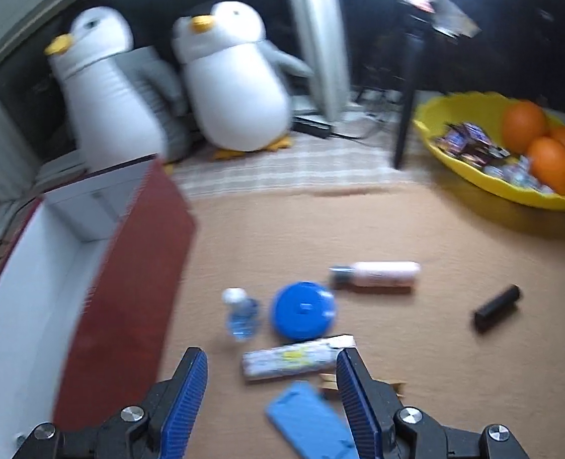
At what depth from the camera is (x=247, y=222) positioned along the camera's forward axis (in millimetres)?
327

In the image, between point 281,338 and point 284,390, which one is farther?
point 281,338

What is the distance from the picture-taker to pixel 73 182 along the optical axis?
28.5 cm

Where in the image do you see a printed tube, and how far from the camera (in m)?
(295, 360), 0.211 m

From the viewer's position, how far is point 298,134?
42.7 cm

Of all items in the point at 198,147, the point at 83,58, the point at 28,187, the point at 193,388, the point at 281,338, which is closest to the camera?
the point at 193,388

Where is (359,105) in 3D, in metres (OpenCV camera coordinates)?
(0.115, -0.187, 0.430)

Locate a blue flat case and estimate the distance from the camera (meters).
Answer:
[312,434], 0.178 meters

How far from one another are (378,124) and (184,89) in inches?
10.50

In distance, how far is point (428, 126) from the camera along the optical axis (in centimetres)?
32.7

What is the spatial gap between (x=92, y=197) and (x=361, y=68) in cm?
39.1

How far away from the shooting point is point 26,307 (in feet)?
0.840

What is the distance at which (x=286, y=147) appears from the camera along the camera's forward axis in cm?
40.7

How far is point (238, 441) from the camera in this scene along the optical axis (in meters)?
0.185

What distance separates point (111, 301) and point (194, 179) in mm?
243

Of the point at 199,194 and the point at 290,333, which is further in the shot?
the point at 199,194

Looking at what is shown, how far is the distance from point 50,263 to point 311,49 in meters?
0.429

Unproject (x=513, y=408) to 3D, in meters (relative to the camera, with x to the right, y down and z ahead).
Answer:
(0.178, 0.125, 0.156)

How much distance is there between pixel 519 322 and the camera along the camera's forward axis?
199 millimetres
